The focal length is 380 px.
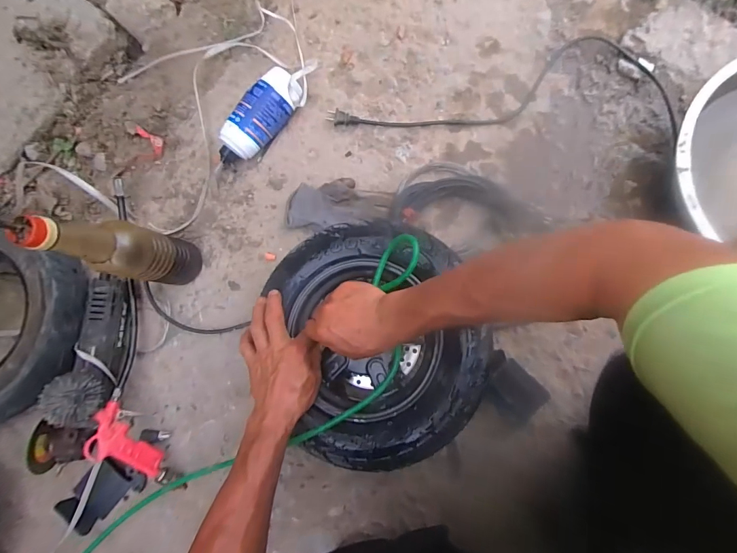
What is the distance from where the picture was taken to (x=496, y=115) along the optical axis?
66.7cm

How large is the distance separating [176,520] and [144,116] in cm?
70.4

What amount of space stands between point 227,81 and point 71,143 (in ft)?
1.013

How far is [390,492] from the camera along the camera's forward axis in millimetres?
616

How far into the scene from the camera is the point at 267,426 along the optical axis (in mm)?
452

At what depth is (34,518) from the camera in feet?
2.142

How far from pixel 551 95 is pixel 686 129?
8.19 inches

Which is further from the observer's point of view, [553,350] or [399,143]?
[399,143]

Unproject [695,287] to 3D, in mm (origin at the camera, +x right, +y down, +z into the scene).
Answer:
(183, 6, 213)

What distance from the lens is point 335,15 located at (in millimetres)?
697

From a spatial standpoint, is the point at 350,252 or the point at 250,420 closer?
the point at 250,420

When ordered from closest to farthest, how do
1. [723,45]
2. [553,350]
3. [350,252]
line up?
[350,252], [553,350], [723,45]

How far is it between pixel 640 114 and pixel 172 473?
988mm

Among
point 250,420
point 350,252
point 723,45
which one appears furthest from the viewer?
point 723,45

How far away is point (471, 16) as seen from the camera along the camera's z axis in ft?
2.277

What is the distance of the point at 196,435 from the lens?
2.079ft

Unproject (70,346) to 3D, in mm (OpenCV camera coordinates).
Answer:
(-475, 111, 613)

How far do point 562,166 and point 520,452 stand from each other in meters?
0.476

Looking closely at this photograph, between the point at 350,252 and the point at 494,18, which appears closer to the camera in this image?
the point at 350,252

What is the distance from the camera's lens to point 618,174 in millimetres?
647

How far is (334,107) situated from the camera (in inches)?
26.78

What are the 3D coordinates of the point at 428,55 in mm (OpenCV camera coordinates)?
(110, -408, 689)

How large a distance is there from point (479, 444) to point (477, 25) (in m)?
0.742
